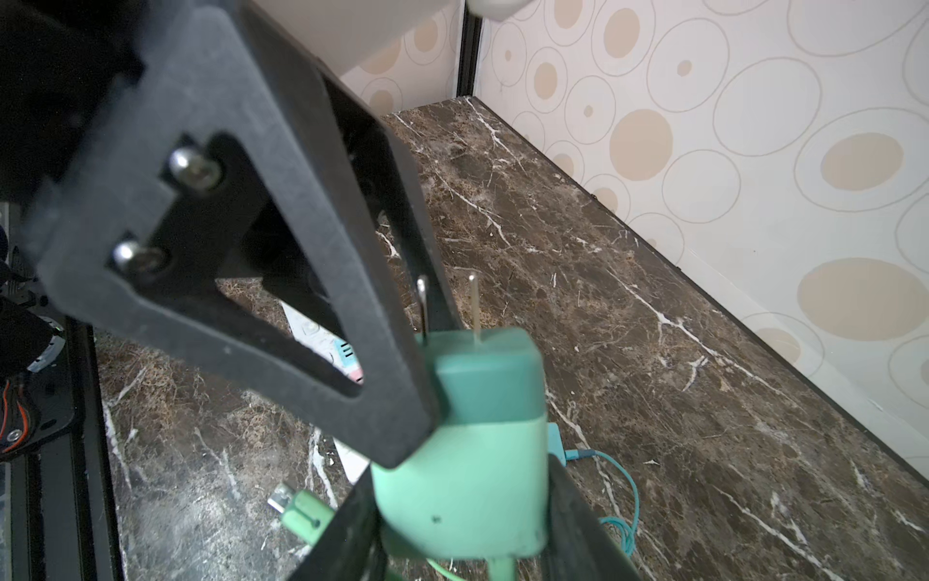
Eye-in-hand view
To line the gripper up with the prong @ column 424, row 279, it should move 0.01m to the left and 0.05m up.
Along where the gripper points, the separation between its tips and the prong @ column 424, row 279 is 0.03m.
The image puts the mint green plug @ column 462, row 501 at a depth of 0.07m.
